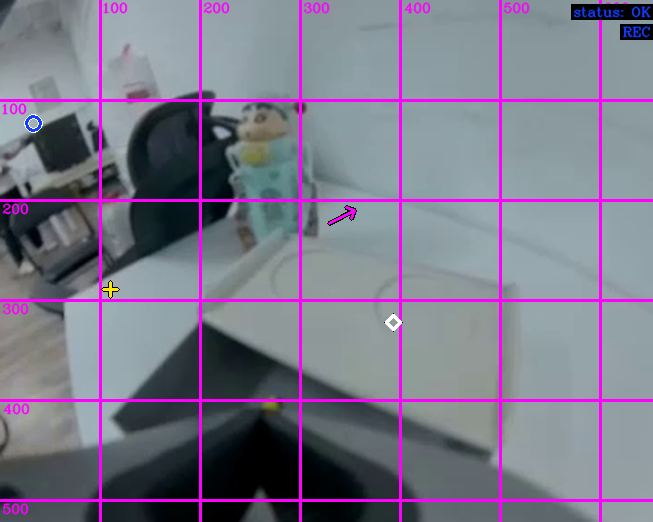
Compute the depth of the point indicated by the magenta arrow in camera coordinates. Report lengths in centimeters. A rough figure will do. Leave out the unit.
55

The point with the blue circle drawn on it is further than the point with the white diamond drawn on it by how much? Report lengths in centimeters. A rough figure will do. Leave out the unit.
269

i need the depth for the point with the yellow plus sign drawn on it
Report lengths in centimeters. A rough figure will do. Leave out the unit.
36

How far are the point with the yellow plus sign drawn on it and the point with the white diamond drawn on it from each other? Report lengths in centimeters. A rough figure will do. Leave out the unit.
44

